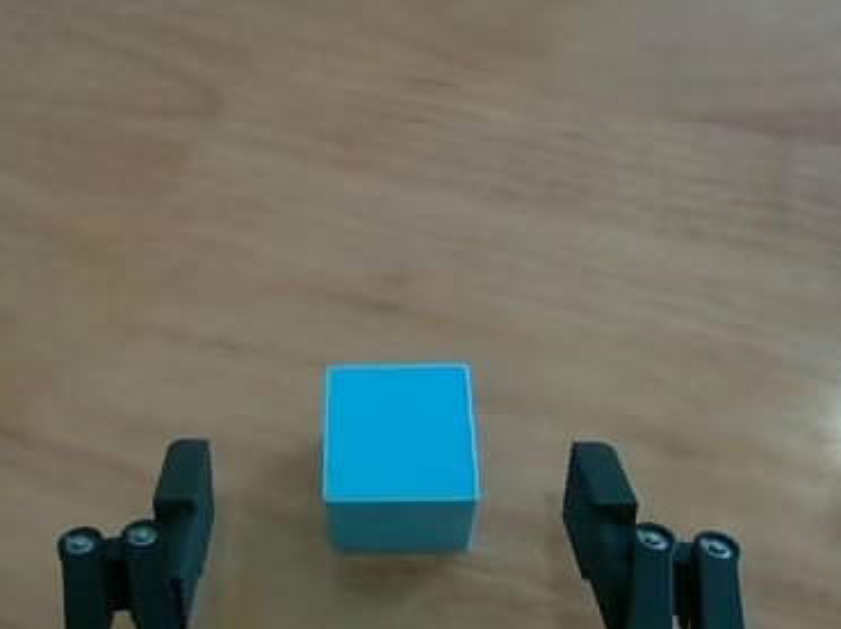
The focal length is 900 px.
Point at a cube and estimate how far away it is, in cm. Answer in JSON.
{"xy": [402, 488], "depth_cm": 17.3}
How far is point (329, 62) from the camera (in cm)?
29.5
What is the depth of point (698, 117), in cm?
26.9
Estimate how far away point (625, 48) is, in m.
0.290
